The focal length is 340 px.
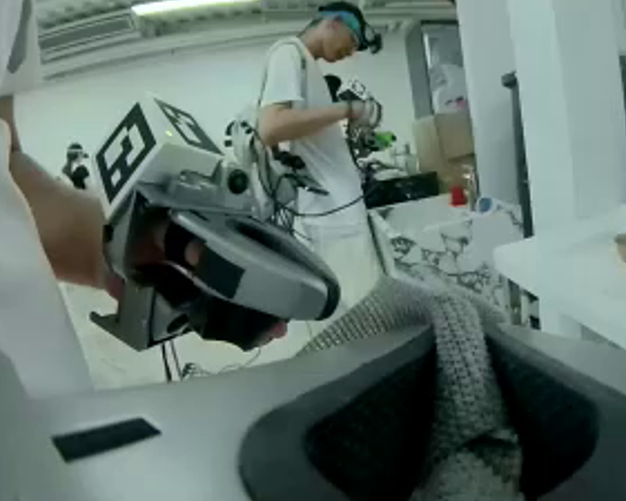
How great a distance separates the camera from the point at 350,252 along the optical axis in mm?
1166

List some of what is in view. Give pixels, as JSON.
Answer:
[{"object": "grey knitted cloth", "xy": [462, 462]}]

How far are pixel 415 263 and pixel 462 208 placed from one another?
1.410 feet

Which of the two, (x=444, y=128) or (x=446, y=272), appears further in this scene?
(x=444, y=128)

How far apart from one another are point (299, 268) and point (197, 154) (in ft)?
0.34

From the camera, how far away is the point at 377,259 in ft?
3.84

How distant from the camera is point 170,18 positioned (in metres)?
3.46

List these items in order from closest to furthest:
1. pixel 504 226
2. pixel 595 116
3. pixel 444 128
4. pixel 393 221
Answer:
pixel 595 116 → pixel 504 226 → pixel 393 221 → pixel 444 128

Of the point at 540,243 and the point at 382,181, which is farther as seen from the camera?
the point at 382,181

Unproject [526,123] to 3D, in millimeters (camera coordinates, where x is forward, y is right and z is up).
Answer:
(804, 613, 365)

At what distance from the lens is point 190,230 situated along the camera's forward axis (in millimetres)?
202

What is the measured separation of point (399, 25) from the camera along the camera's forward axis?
3.14 meters

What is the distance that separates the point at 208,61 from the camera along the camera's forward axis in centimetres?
360.2

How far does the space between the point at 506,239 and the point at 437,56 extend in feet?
6.27

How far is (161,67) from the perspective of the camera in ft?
12.00

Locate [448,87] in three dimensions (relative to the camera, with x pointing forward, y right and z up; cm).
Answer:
(222.0, 96.7, 123.3)

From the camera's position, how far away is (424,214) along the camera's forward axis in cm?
131.0

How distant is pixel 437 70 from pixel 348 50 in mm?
1438
